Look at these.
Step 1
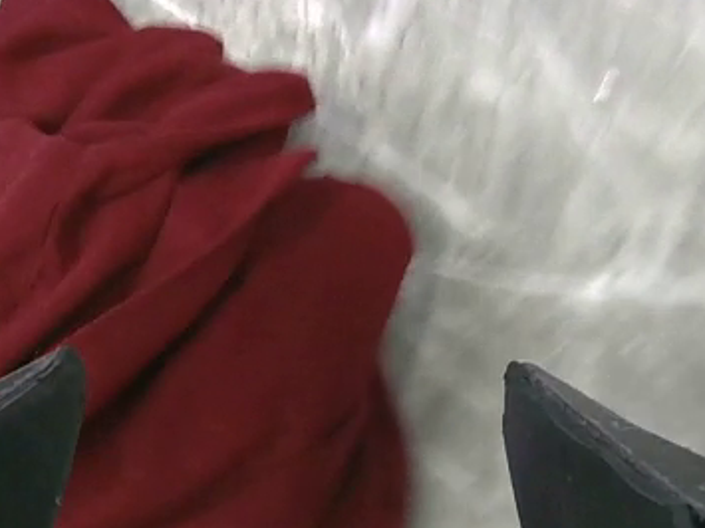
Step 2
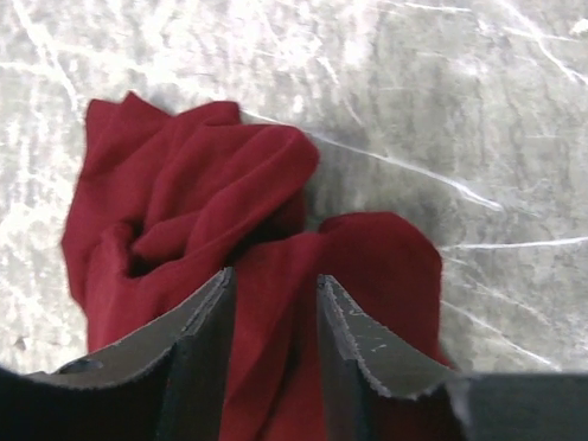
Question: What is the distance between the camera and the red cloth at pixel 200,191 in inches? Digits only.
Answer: 10.0

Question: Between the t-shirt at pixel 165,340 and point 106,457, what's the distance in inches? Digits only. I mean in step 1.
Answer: 1.6

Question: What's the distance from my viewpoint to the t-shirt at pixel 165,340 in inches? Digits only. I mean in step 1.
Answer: 9.0

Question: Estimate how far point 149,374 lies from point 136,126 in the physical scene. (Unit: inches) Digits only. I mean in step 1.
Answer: 4.2

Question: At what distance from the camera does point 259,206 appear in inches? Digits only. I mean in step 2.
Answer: 6.9

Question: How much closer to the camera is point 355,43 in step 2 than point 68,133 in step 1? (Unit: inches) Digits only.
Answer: 1.7

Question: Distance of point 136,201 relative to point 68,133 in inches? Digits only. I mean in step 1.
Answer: 2.2

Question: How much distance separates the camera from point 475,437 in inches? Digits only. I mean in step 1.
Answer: 11.4

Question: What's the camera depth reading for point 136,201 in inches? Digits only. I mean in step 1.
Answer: 9.8

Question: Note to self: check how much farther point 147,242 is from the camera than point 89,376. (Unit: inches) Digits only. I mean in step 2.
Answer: 5.8

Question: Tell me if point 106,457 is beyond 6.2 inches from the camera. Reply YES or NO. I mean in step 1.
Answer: YES

